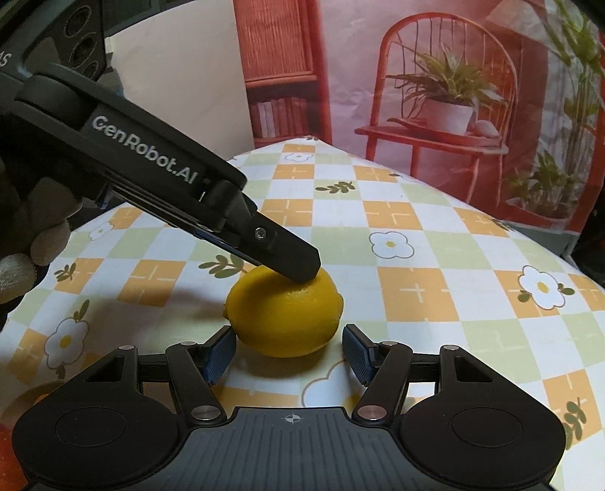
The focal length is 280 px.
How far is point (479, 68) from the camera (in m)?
0.455
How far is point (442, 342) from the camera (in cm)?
15.8
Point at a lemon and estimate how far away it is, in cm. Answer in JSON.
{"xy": [280, 317], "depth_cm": 11.8}
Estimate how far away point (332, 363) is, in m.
0.159
